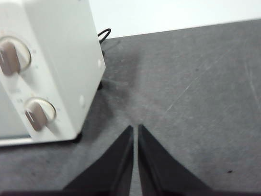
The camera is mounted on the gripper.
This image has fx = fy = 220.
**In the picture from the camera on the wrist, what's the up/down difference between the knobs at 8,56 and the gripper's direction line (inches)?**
Up 0.6 inches.

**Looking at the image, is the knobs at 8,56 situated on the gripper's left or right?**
Left.

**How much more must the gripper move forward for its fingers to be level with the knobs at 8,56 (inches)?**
4.2 inches.

